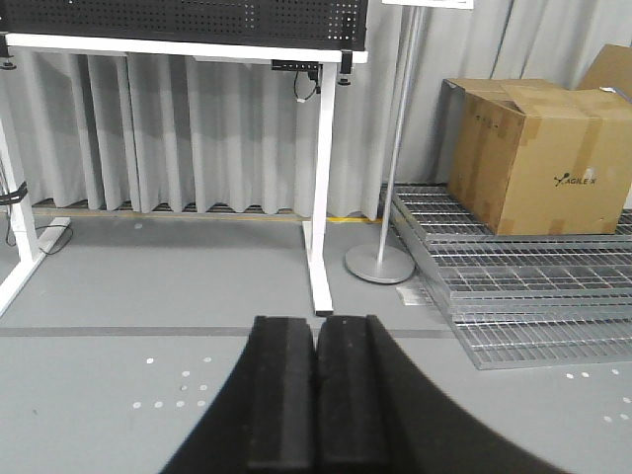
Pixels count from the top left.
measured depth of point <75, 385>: 130 centimeters
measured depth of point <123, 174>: 213 centimeters
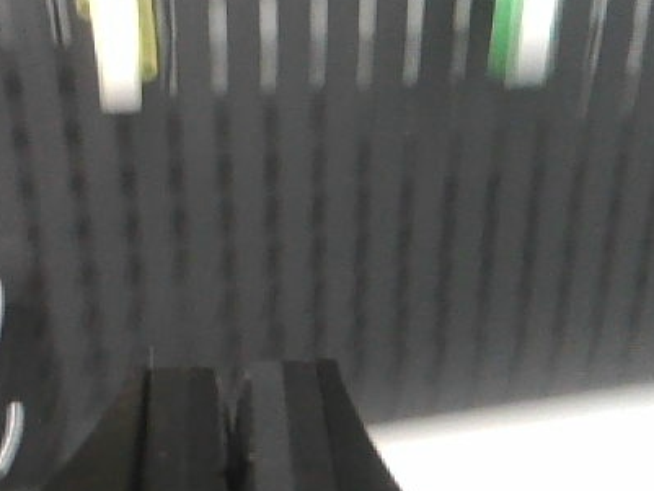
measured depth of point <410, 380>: 31 centimeters
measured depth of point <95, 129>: 25 centimeters
